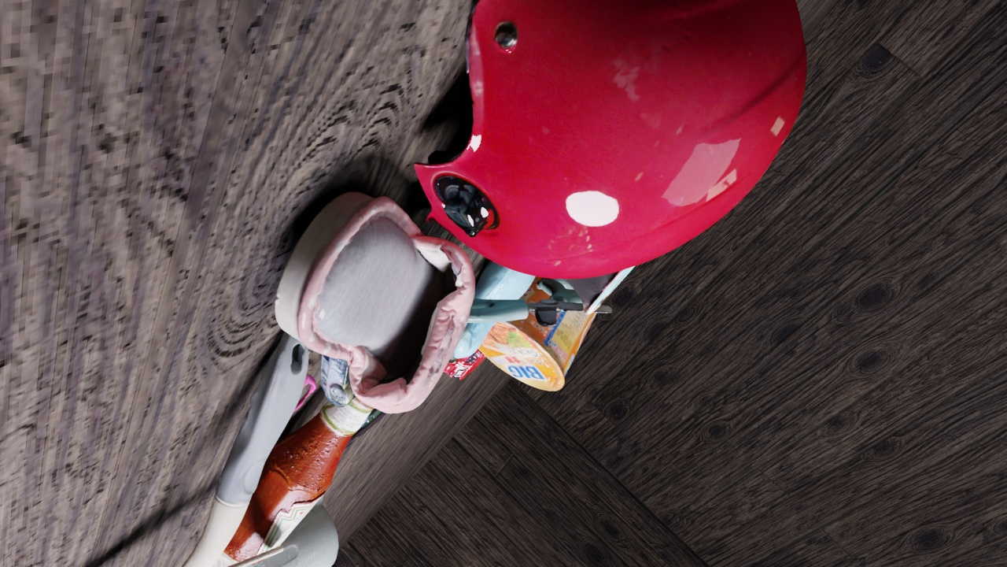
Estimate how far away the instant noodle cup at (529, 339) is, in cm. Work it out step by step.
Edges: (547, 291), (504, 372)
Real size ≈ 11.4 cm
Apparent size = √((547 - 504)² + (372 - 291)²) = 92 px
Focal length ≈ 720 px
Depth = focal length · real size / apparent size = 720 · 11.4 / 92 = 89.2 cm
